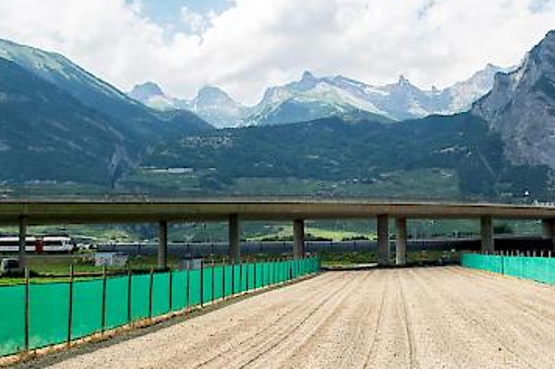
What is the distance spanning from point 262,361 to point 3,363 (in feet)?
21.3

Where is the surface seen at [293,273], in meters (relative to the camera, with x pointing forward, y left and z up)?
(74.52, -1.71, -9.03)

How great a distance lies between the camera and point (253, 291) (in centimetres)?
5099

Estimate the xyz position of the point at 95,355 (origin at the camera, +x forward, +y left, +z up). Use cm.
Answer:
(2045, 494, -470)

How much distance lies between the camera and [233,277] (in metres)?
46.4

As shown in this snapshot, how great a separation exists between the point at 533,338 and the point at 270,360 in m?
9.28

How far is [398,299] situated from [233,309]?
35.9 ft

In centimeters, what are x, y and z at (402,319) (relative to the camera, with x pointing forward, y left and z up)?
(3019, -522, -564)

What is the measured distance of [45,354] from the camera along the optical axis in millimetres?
20809

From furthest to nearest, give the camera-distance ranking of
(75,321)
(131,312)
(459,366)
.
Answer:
(131,312) → (75,321) → (459,366)

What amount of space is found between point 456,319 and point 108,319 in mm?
13656

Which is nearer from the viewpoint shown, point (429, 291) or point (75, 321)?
point (75, 321)

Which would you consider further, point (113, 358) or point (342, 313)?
point (342, 313)

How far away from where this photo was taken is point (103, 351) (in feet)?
70.2

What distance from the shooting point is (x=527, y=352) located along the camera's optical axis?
19986 millimetres

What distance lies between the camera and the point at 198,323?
96.8 feet

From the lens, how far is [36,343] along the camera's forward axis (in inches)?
822

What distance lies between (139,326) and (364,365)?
41.0ft

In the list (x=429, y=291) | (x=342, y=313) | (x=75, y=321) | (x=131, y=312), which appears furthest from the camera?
(x=429, y=291)

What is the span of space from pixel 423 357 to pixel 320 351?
3.04 metres

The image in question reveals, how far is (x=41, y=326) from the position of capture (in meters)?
21.1

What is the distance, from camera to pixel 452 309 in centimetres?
3480

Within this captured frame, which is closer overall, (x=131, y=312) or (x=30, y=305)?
(x=30, y=305)
